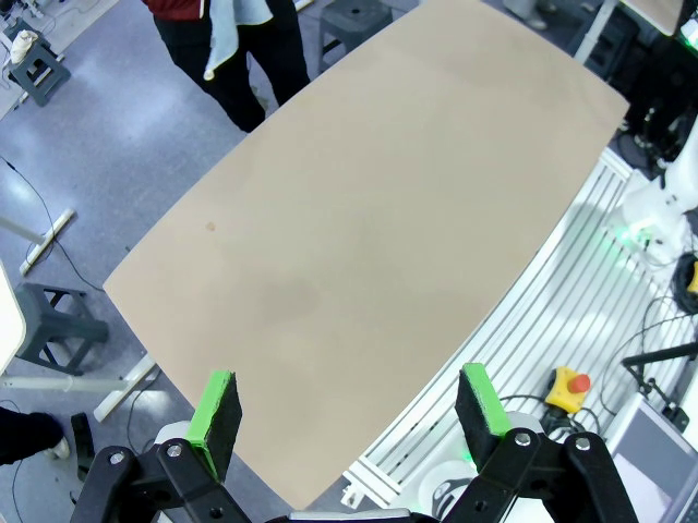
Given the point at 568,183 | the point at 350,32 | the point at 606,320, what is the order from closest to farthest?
the point at 568,183 → the point at 606,320 → the point at 350,32

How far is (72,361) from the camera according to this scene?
151.9cm

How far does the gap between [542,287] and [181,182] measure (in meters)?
1.657

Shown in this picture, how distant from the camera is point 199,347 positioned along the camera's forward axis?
2.244 feet

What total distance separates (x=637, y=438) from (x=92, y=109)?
2.974m

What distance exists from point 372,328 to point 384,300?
2.12 inches

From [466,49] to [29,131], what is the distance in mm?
2827

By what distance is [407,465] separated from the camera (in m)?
0.736

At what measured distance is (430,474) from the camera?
70.4cm

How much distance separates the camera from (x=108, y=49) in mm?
2153

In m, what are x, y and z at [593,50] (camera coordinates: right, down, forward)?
(1.453, -1.288, 1.763)

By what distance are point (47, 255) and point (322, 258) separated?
6.307 feet

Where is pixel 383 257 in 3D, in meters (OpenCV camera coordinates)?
(0.063, -0.019, 0.707)

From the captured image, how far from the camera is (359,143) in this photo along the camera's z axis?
775mm

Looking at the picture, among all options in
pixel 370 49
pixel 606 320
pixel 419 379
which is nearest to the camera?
pixel 419 379

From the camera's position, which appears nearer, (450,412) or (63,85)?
(450,412)

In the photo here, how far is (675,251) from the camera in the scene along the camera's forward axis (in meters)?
0.755

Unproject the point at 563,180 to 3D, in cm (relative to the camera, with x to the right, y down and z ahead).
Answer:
(45.0, -18.4, 73.2)

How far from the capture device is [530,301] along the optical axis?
80.8 cm

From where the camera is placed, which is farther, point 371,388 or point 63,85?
point 63,85

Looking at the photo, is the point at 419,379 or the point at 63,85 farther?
the point at 63,85

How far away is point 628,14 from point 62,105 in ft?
12.036

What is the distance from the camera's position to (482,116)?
782 mm
